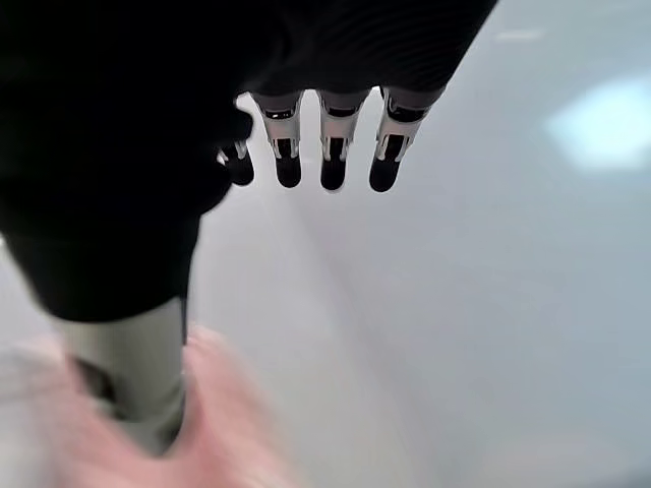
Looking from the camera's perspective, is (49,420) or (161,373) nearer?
(161,373)

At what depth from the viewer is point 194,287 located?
747 mm

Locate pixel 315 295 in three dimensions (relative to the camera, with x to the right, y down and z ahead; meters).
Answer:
(0.013, 0.091, 0.782)

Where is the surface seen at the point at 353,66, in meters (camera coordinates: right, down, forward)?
(0.009, -0.042, 0.070)

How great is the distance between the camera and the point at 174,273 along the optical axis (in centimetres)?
5.4

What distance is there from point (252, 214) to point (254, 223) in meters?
0.023

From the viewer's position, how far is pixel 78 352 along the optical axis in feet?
0.177

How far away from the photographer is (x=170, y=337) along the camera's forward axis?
60mm

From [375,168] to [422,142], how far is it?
64.2 centimetres

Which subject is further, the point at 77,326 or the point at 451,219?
the point at 451,219

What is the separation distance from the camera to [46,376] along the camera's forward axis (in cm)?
42.1

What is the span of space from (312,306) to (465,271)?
0.353 m

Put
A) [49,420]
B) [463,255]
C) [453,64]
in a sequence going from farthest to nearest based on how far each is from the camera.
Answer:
1. [463,255]
2. [49,420]
3. [453,64]

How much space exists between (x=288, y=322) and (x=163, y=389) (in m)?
0.712

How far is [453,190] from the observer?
2.371 feet

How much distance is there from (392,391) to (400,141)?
694 millimetres

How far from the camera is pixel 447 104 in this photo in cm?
73.4

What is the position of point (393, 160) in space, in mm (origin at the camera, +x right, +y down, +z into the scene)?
(44, -52, 171)

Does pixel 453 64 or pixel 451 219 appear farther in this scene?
pixel 451 219

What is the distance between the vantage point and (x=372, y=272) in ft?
2.527

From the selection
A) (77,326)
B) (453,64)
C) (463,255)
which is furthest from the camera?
(463,255)

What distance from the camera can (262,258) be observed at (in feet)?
2.529

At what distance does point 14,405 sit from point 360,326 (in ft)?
1.999
